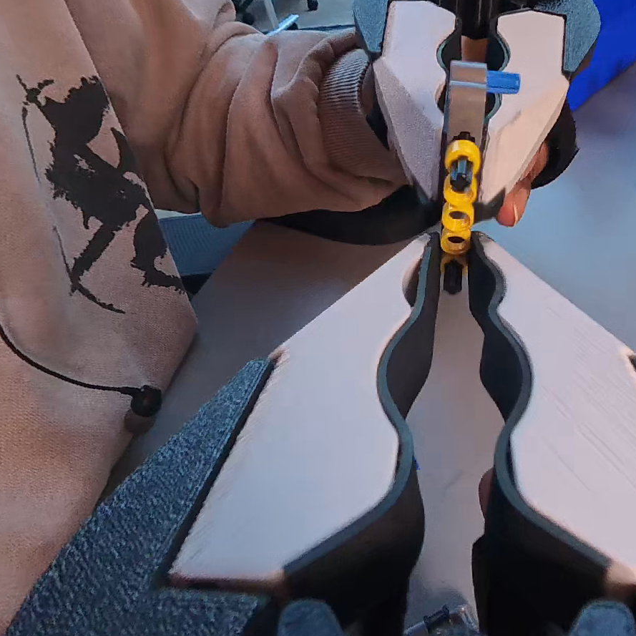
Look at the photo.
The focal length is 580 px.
(1) Give me the depth of the spot at pixel 45,404. A rough figure will do. Reply in plain English.
Solution: The spot at pixel 45,404 lies at roughly 27 centimetres from the camera.
(2) Give me the depth of the spot at pixel 603,310. A rough figure will do. Reply in plain English.
Solution: The spot at pixel 603,310 lies at roughly 26 centimetres from the camera.
(3) Give me the depth of the spot at pixel 224,185. A rough figure will do. Reply in plain English.
Solution: The spot at pixel 224,185 lies at roughly 40 centimetres from the camera.
(4) Give me the depth of the spot at pixel 466,6. A rough figure will do. Reply in plain English.
Solution: The spot at pixel 466,6 lies at roughly 21 centimetres from the camera.
